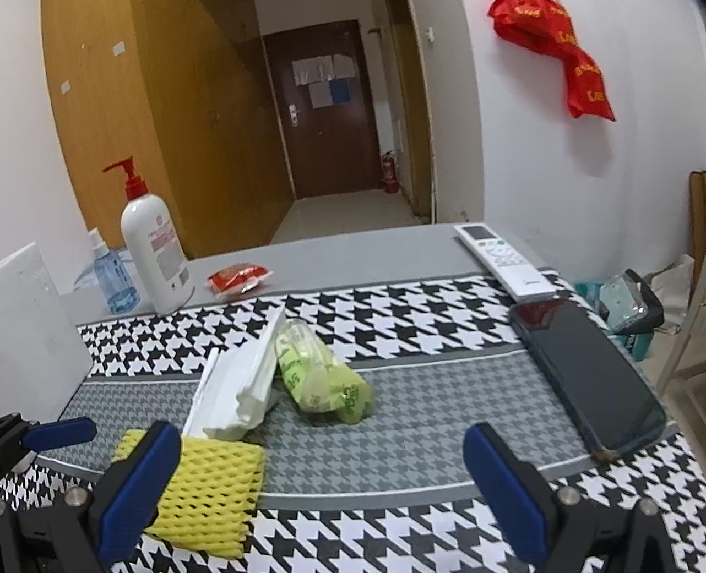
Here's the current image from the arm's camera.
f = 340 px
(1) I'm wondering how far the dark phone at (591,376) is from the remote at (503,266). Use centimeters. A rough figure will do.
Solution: 16 cm.
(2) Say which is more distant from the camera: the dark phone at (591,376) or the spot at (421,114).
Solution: The spot at (421,114).
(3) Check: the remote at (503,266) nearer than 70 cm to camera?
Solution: Yes.
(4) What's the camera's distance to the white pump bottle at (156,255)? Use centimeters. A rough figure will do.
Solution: 34 cm.
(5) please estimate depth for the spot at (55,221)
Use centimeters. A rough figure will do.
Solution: 111 cm.
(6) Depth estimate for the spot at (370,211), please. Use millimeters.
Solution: 3093 mm.
